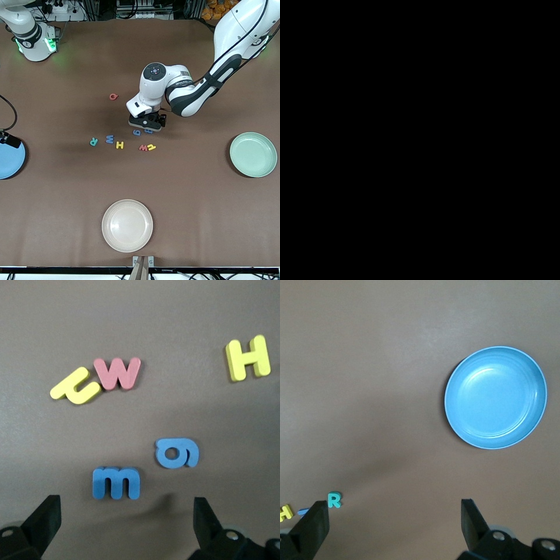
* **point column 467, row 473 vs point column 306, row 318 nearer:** Point column 306, row 318
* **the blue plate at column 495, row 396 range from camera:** 0.46m
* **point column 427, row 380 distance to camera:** 0.45m
